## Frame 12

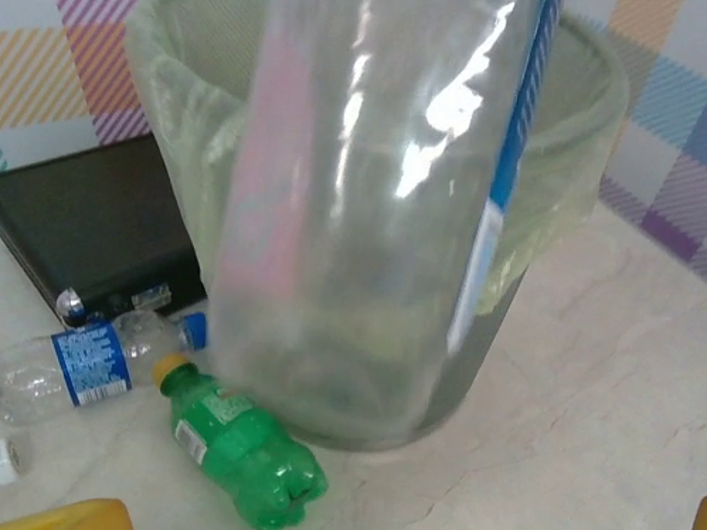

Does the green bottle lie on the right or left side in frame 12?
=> left
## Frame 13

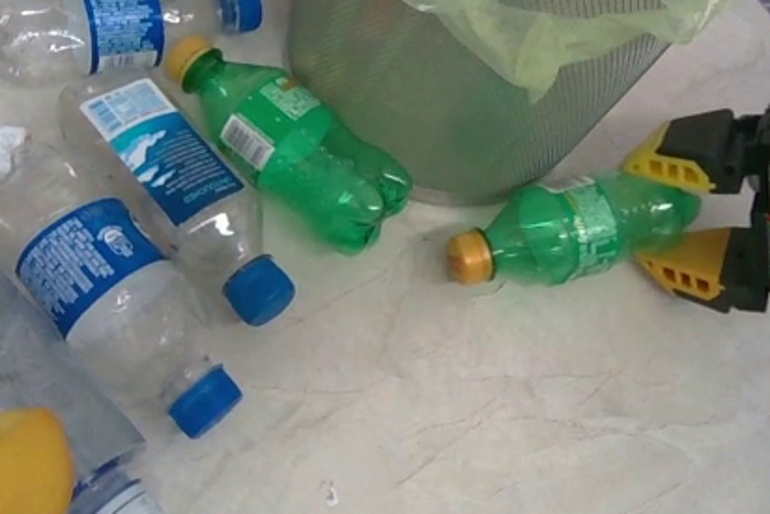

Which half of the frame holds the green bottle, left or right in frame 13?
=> right
